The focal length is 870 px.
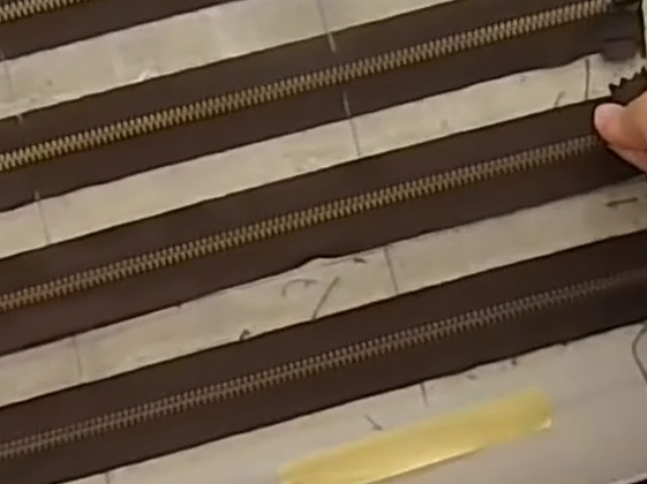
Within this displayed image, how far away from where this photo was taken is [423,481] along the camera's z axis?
0.325 meters

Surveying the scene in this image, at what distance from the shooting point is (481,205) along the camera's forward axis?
32.5 centimetres

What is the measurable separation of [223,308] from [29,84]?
0.108m

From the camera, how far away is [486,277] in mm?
326

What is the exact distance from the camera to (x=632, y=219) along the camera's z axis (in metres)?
0.331

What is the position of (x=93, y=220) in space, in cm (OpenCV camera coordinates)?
(-8.4, -0.8, 31.4)

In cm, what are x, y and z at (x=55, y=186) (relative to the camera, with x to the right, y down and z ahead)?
(-9.8, -2.0, 31.2)

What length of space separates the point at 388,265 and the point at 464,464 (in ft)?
0.251

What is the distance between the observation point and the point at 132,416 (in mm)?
316

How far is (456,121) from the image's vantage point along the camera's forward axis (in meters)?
0.324

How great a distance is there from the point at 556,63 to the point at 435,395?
0.130 metres

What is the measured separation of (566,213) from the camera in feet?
1.078

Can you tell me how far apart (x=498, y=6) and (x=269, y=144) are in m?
0.099

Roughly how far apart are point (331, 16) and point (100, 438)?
175 millimetres

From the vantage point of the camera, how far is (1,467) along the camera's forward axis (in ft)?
1.024

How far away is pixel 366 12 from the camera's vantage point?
0.320 m

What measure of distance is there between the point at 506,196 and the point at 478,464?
0.320ft

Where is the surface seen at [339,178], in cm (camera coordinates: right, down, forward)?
(0.6, -2.4, 32.1)
